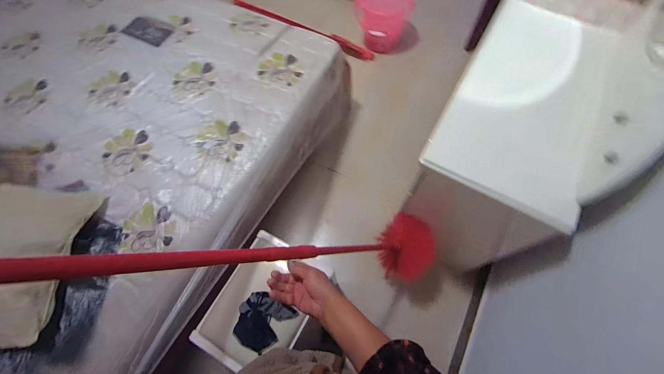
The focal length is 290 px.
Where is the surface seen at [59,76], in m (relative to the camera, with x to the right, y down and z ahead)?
(-1.242, -0.505, 1.349)

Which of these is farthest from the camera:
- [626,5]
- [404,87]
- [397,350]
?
[404,87]

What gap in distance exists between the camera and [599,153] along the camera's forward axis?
2.249ft

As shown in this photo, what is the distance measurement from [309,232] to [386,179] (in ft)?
3.20

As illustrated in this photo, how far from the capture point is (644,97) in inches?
28.18

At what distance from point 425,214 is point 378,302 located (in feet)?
1.73

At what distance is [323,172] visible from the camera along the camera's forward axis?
1.59 metres

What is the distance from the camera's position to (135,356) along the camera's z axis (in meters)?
0.76

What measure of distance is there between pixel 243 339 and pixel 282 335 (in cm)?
11.9

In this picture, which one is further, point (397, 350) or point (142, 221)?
point (142, 221)

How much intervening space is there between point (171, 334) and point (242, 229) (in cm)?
33.2

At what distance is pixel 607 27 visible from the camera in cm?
91.2

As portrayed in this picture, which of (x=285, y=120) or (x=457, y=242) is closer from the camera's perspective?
(x=285, y=120)

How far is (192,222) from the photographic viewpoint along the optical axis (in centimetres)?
102.7

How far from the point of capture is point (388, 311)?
1.26 m

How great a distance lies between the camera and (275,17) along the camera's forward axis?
1.45m

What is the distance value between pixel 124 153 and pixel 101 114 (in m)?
0.27

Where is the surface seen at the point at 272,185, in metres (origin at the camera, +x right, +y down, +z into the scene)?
(-0.215, -0.006, 1.075)

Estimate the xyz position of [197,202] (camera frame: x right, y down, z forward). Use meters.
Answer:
(-0.476, 0.056, 1.049)

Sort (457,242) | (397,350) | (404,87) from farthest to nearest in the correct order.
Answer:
1. (404,87)
2. (457,242)
3. (397,350)

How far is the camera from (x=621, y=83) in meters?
0.80

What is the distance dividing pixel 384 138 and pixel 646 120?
5.303ft

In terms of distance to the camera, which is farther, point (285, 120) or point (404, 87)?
point (404, 87)
